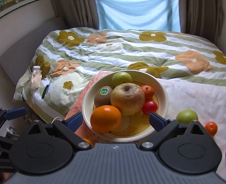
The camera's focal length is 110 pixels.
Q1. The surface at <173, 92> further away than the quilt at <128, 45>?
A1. no

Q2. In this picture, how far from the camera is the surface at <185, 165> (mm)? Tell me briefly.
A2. From where the picture was taken, the surface at <185, 165> is about 35 mm away.

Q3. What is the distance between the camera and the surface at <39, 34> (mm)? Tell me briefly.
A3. In camera coordinates, the surface at <39, 34> has a depth of 927 mm.

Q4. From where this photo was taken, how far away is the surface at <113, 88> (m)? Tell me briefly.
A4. The distance between the lens and the surface at <113, 88> is 0.274 m.

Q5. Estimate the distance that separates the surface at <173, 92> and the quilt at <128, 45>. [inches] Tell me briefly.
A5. The quilt at <128, 45> lies at a distance from the surface at <173, 92> of about 27.3 in.

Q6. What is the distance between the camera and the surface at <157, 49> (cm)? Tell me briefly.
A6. Looking through the camera, the surface at <157, 49> is about 74.4 cm away.

